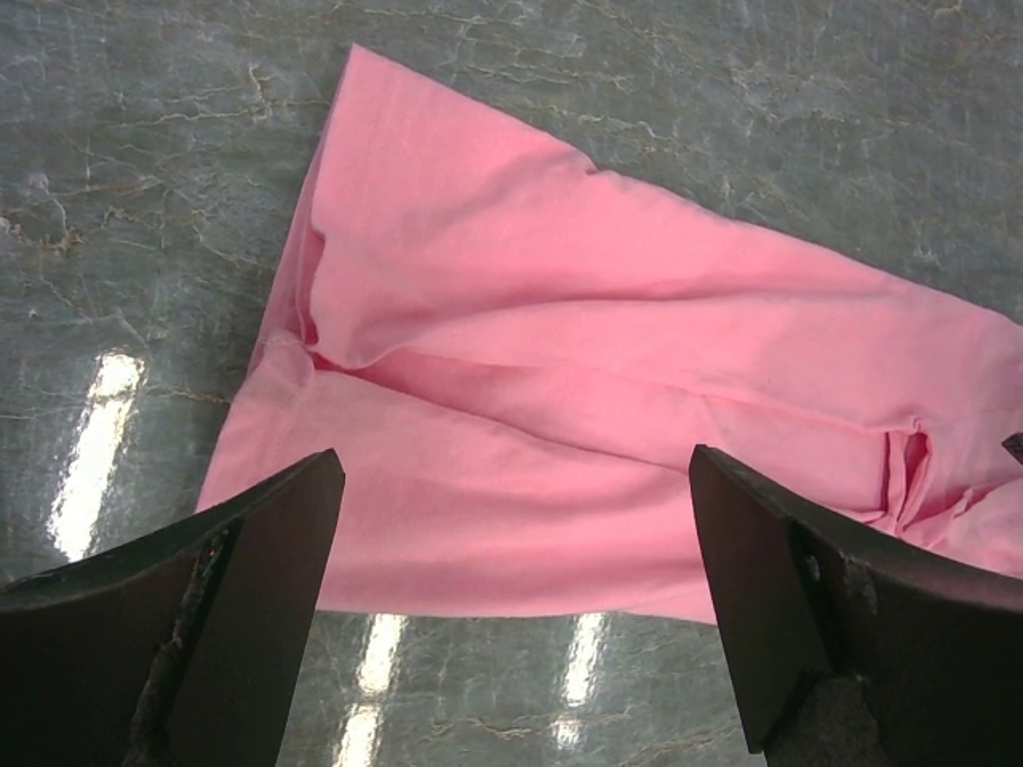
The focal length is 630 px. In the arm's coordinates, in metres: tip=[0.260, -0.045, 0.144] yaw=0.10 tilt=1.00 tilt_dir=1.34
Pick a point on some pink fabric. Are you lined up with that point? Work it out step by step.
Pink fabric: at (513, 328)
Where the gripper would land if lowered straight down: (388, 442)
Offset right in the picture ≈ 0.052 m
Offset up in the picture ≈ 0.049 m
Picture right, in the arm's axes = (cos(yaw), sin(yaw)) = (cos(0.10), sin(0.10)) = (0.995, 0.100)
Picture up, in the arm's axes = (-sin(yaw), cos(yaw)) = (-0.100, 0.995)
Move = offset right × picture right + offset up × picture up = 0.052 × (0.995, 0.100) + 0.049 × (-0.100, 0.995) = (0.047, 0.054) m
New position = tip + move = (0.260, -0.045) + (0.047, 0.054) = (0.307, 0.009) m
Distance to move = √(0.047² + 0.054²) = 0.072 m
Lined up (within 0.02 m)? 0.072 ≥ 0.02, so no
